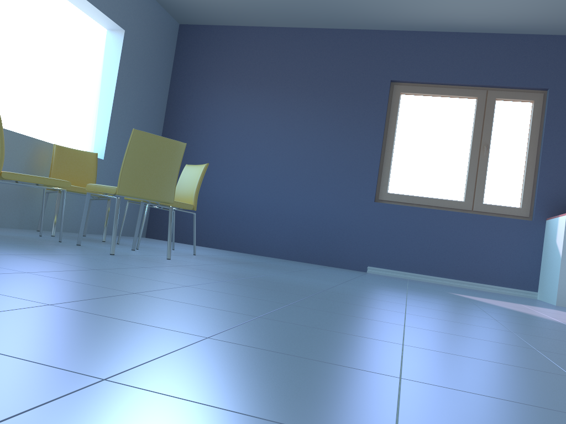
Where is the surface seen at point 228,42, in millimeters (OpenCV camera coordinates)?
(-611, -1901, 5501)

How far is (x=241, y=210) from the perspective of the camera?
5.29 m

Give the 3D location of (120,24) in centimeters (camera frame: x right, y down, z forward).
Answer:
(-153, -177, 464)

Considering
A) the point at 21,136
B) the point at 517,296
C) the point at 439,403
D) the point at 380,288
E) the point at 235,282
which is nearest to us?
the point at 439,403

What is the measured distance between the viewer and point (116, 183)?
4.89 m

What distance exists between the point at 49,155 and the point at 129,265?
2228mm

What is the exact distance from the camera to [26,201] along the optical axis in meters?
3.79

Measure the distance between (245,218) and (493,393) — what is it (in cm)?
446

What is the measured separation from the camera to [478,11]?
14.5 ft

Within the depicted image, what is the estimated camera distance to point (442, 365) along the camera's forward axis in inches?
41.9

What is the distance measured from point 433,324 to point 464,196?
3.35 metres

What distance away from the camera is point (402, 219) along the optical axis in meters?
4.86

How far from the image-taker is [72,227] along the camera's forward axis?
4.34 metres

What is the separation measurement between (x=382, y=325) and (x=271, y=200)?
3.74 m

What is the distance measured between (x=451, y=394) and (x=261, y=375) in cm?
33

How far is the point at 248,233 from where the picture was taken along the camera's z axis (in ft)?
17.2

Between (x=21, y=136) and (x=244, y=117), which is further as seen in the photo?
(x=244, y=117)

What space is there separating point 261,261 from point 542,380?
310 cm

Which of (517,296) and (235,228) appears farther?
(235,228)

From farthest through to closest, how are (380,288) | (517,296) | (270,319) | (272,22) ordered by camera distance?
(272,22) > (517,296) > (380,288) > (270,319)

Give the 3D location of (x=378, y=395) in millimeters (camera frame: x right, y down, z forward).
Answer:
(151, 291, 779)

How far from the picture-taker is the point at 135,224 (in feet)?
17.4

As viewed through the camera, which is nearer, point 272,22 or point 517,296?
point 517,296
